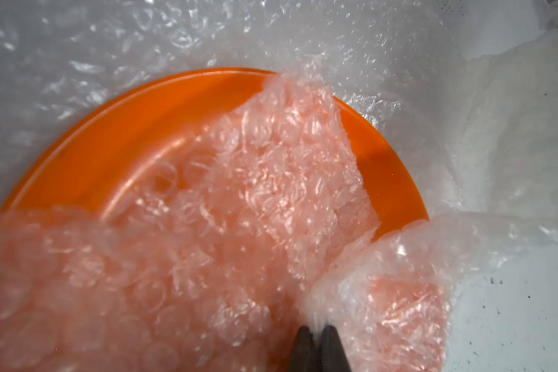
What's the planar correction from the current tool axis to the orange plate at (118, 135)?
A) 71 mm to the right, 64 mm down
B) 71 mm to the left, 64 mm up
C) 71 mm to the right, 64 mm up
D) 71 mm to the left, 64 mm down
B
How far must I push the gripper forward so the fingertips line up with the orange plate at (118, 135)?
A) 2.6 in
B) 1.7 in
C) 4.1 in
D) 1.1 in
D
